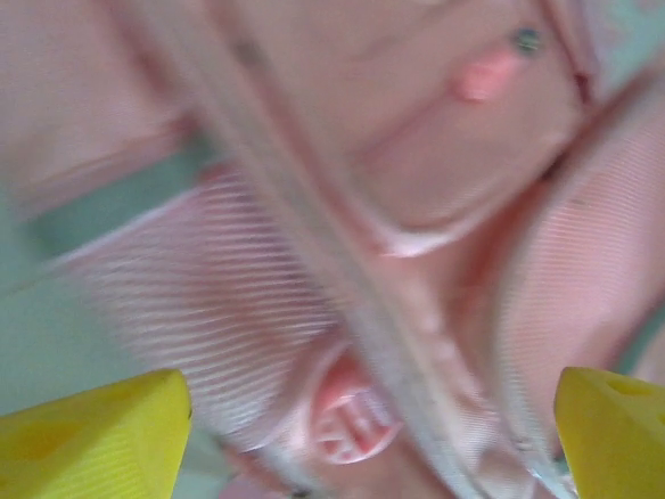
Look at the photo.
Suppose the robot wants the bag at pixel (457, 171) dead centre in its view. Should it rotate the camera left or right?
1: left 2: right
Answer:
2
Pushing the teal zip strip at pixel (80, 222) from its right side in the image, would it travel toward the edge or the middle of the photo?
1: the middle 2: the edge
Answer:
2
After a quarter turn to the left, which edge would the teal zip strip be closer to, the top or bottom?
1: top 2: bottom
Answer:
2
